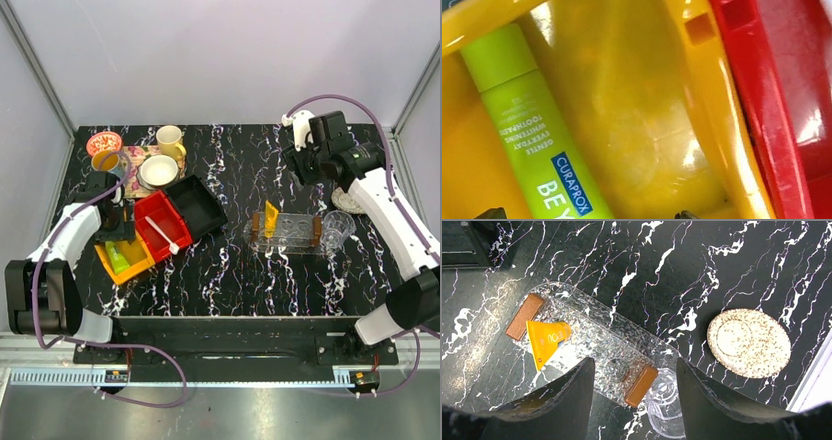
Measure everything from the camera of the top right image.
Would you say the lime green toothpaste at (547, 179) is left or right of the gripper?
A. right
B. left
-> B
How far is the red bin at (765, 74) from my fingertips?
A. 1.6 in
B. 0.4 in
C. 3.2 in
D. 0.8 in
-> C
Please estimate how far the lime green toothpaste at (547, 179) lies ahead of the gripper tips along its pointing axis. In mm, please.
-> 23 mm
